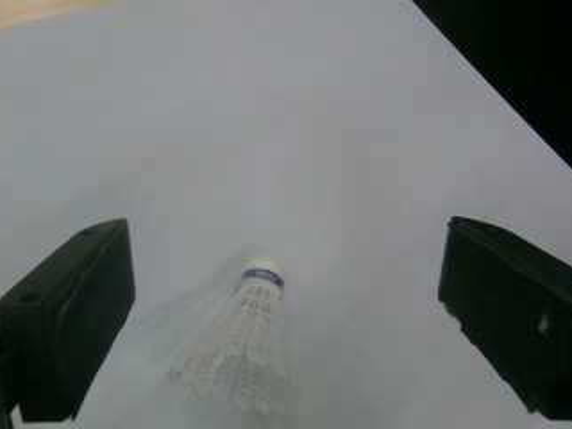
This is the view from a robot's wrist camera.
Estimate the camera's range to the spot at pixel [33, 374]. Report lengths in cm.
6.1 cm
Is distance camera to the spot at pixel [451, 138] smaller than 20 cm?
no
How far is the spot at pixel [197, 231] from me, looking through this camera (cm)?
24.2 cm
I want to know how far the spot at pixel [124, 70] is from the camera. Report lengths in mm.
266 mm
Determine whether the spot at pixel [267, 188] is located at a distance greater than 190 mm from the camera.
yes
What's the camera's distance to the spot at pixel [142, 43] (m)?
0.281 m
